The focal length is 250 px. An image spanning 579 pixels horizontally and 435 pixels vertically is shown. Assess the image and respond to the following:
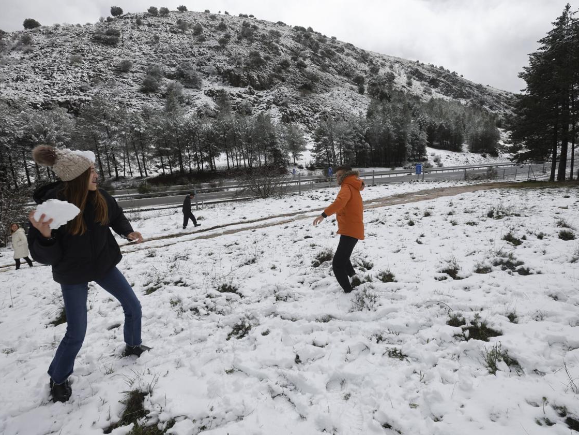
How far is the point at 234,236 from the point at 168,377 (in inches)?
261

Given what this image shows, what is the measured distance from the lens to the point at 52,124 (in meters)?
35.0

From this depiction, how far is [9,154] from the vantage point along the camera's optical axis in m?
31.4

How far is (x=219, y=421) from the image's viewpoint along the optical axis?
234cm

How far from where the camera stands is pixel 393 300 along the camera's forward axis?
13.0 feet

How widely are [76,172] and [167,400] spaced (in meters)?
2.40

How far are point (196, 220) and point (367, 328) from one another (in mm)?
11747

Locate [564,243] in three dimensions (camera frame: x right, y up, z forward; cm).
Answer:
(571, -53, 509)

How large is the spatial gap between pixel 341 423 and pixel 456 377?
1.25 metres

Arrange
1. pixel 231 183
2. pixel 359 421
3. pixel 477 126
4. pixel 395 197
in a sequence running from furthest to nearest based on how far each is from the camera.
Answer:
pixel 477 126 > pixel 231 183 > pixel 395 197 > pixel 359 421

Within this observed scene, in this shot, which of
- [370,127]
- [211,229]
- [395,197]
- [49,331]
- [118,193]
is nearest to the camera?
[49,331]

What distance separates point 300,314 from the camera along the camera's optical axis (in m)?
3.90

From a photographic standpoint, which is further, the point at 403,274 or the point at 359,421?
the point at 403,274

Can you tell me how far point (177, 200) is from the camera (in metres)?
23.1

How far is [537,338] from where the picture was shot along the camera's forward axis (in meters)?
2.76

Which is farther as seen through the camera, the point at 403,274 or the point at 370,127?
the point at 370,127

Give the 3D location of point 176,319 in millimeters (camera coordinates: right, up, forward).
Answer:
(-1811, -1636, 4114)

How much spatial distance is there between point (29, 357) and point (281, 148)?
47289 millimetres

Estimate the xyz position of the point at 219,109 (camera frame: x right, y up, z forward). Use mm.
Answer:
(-18259, 28752, 67555)

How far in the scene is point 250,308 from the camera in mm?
4243

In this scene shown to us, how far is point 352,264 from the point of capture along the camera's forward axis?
17.8ft

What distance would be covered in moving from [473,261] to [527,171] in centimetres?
4808

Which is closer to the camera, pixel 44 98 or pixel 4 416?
pixel 4 416
